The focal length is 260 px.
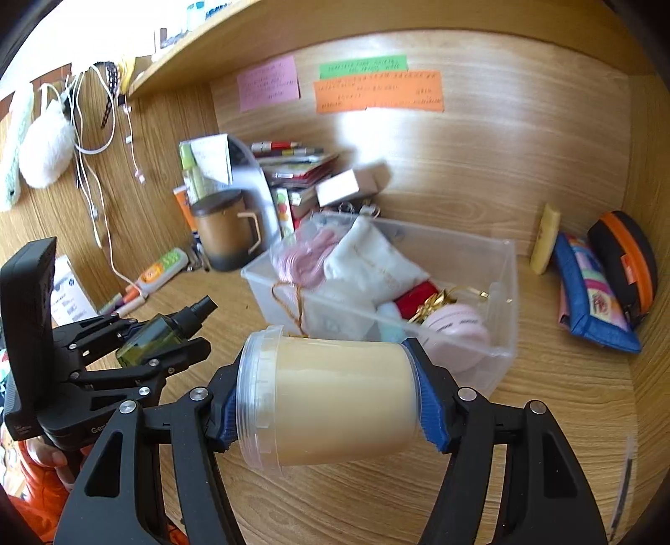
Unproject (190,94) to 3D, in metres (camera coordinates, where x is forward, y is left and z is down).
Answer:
(0.383, 0.295, -0.387)

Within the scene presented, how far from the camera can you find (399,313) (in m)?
0.26

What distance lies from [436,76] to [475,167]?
0.15 meters

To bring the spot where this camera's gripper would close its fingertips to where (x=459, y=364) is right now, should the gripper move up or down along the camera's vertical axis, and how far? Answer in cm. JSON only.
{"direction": "down", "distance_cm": 2.6}

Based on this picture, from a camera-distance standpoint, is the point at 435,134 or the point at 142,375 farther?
the point at 435,134

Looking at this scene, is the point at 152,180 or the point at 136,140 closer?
the point at 136,140

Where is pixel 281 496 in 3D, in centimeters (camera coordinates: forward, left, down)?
(14.1, 3.7, 16.3)

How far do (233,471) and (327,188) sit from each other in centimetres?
37.2

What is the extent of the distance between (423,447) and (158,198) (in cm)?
55.6

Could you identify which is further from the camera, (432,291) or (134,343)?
(432,291)

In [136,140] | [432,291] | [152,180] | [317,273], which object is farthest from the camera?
[152,180]

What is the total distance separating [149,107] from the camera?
31.8cm

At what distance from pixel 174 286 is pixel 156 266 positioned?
0.06 metres

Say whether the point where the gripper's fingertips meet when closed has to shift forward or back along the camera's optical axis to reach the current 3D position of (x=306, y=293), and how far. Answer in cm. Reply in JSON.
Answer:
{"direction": "forward", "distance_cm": 8.8}

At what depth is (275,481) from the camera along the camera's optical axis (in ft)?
0.50

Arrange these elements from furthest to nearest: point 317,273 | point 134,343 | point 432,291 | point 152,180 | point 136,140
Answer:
point 152,180 > point 136,140 > point 317,273 > point 432,291 > point 134,343

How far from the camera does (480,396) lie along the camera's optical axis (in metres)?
0.07

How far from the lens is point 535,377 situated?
0.18 m

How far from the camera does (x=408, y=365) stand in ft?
0.31

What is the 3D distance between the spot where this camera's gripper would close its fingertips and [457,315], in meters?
0.11

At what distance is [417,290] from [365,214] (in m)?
0.16

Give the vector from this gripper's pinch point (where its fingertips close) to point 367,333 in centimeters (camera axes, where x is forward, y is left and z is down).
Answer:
(7.6, -2.8, 0.8)

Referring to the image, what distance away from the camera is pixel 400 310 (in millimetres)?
264

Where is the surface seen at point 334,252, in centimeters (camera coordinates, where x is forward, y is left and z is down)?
(28.1, -0.4, -2.9)

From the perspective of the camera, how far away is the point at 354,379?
0.09 metres

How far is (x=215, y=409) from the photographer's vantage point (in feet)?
0.23

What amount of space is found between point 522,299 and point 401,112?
313 mm
